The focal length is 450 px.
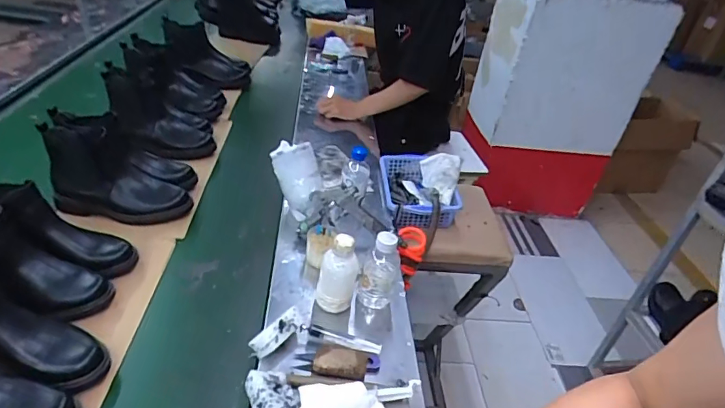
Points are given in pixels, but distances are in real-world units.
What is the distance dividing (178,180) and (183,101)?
40.5cm

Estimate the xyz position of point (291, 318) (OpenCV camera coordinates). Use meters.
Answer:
(-0.103, 0.166, 0.660)

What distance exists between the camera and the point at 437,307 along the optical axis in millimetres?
1334

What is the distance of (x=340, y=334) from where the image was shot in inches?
26.46

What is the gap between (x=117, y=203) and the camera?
34.55 inches

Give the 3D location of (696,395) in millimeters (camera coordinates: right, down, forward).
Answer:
(229, 131, 312)

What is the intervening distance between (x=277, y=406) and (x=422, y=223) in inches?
21.62

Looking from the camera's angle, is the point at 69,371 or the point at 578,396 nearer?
the point at 578,396

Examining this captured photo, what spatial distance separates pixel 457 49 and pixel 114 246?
3.675 feet

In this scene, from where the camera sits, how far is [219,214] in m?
0.953

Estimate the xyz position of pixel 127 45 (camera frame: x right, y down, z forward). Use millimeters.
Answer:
(-666, -447, 1287)

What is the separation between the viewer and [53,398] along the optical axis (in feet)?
1.792

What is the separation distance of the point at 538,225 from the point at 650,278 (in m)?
1.077

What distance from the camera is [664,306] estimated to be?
1413 mm

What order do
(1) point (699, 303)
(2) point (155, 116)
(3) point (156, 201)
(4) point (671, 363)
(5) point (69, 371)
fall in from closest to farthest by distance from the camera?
1. (4) point (671, 363)
2. (5) point (69, 371)
3. (3) point (156, 201)
4. (2) point (155, 116)
5. (1) point (699, 303)

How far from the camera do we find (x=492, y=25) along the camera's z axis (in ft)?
8.290

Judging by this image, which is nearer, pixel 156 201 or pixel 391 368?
pixel 391 368

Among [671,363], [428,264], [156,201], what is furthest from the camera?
[428,264]

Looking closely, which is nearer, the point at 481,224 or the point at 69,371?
the point at 69,371

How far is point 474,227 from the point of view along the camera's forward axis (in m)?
1.059

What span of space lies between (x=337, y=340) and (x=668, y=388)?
43.5 cm

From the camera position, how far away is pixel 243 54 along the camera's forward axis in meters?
1.988

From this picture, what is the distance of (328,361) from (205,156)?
700mm
